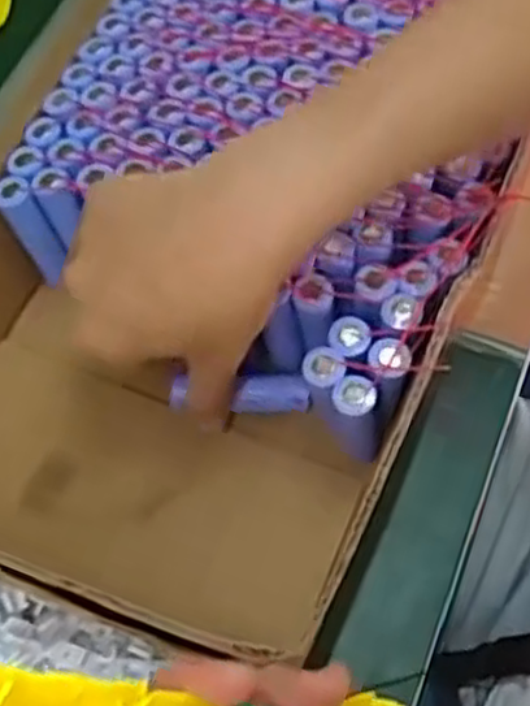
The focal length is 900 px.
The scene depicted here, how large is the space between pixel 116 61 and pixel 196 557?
248mm

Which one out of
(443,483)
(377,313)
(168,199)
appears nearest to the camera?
(168,199)

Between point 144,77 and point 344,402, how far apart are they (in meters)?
0.198

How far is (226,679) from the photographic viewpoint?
0.259 meters

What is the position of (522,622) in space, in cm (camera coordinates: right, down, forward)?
(15.3, 16.0, 52.5)

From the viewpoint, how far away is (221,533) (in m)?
0.417

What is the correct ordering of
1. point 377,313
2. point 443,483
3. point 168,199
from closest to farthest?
point 168,199, point 377,313, point 443,483

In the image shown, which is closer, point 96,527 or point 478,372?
point 96,527

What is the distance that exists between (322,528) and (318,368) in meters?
0.082

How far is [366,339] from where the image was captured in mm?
386

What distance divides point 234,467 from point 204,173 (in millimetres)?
152

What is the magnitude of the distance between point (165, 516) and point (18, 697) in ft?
0.604

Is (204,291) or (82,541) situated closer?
(204,291)

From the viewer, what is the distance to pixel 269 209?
1.122 ft

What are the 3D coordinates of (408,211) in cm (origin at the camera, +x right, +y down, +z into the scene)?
(6.6, -6.4, 41.2)

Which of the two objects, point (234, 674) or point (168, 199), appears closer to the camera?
point (234, 674)

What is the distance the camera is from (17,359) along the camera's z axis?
45.4 centimetres

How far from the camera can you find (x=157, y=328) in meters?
0.357

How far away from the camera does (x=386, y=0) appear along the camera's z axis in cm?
46.6

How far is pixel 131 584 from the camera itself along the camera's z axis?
40.4cm

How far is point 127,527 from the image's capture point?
0.416 m

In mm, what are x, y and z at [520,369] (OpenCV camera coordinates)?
(130, 9, 455)

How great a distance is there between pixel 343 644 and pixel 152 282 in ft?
0.579
